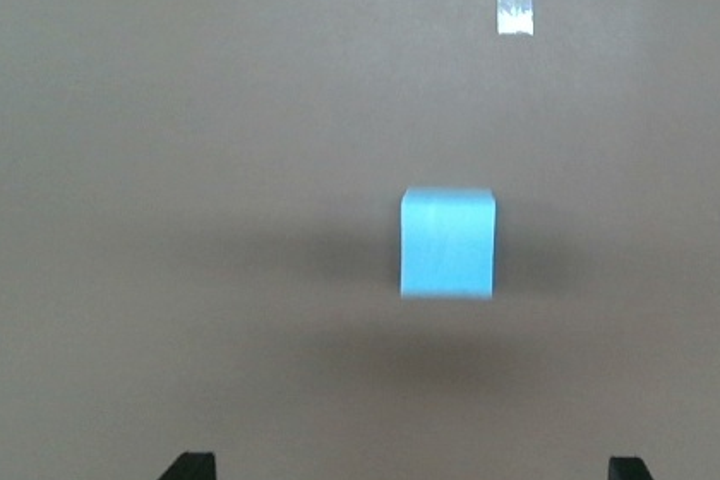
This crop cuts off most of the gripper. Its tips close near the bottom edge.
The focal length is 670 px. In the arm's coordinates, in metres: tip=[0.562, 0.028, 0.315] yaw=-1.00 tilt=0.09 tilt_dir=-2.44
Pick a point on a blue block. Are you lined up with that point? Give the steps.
Blue block: at (448, 223)
Going straight down, the gripper lands at: (434, 241)
Gap right in the picture ≈ 0.009 m
Gap up in the picture ≈ 0.011 m
Picture right, in the arm's axes = (cos(yaw), sin(yaw)) = (cos(-1.00), sin(-1.00)) = (0.540, -0.841)
Picture up, in the arm's axes = (-sin(yaw), cos(yaw)) = (0.841, 0.540)
Move = gap right * picture right + gap up * picture up = 0.009 * (0.540, -0.841) + 0.011 * (0.841, 0.540) = (0.014, -0.002) m
New position = tip + move = (0.562, 0.028) + (0.014, -0.002) = (0.576, 0.026) m
Distance to move = sqrt(0.014^2 + (-0.002)^2) = 0.014 m
Lined up (within 0.02 m)? 0.014 < 0.02, so yes
